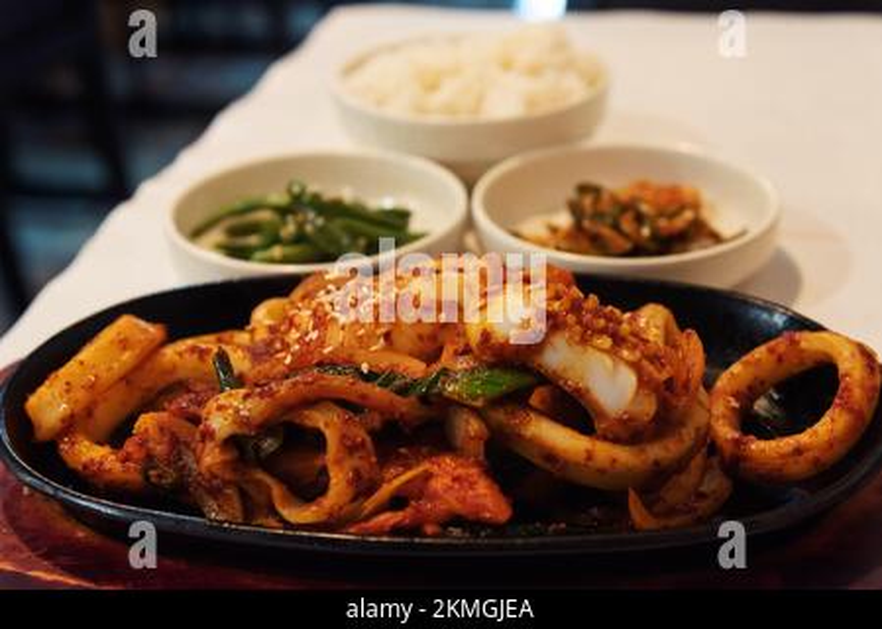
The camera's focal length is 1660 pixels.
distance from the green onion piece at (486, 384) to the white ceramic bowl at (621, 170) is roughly 23 centimeters
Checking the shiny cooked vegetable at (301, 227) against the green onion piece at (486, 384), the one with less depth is the green onion piece.
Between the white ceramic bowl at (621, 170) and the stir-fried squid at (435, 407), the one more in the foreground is the stir-fried squid.
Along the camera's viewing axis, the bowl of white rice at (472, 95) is 68 centimeters out.
